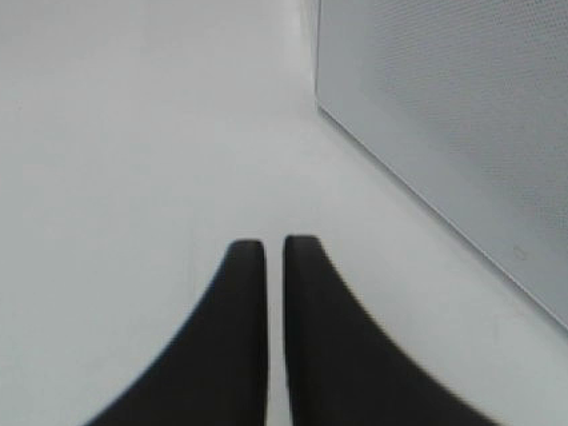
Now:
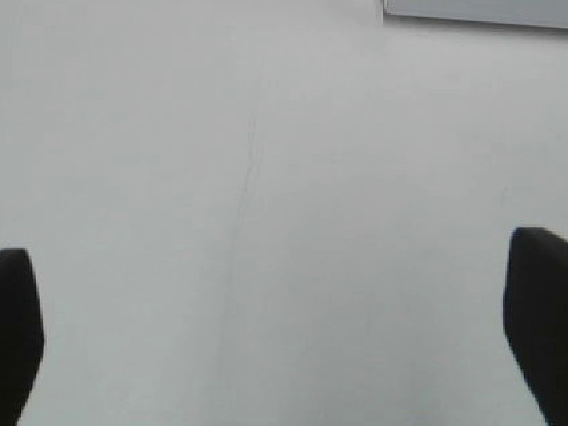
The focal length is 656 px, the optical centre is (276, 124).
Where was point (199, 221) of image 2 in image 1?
out of view
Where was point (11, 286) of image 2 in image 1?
on the gripper
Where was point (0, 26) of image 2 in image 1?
out of view
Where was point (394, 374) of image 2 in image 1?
out of view
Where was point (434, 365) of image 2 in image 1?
out of view
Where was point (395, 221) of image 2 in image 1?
hidden
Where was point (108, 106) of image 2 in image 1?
[17, 278]
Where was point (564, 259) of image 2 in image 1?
on the gripper
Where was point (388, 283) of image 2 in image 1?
out of view
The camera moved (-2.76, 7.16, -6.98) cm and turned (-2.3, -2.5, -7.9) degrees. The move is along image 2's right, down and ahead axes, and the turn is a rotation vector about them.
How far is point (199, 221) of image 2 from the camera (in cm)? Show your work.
Match in image 1: out of view, so can't triangulate
Estimated depth ≈ 42.9 cm
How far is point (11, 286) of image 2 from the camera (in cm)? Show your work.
Match in image 1: it moves with the camera, so can't triangulate
Estimated depth ≈ 10.9 cm
